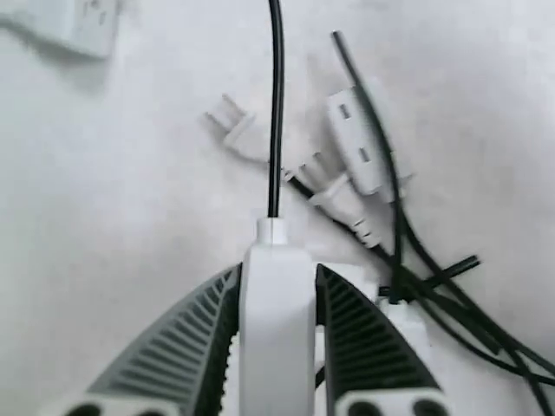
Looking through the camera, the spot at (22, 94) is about 20.1cm away.
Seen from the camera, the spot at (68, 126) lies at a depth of 20.0cm.
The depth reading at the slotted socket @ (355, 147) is 17.3cm.
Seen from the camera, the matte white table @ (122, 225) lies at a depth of 20.4cm.
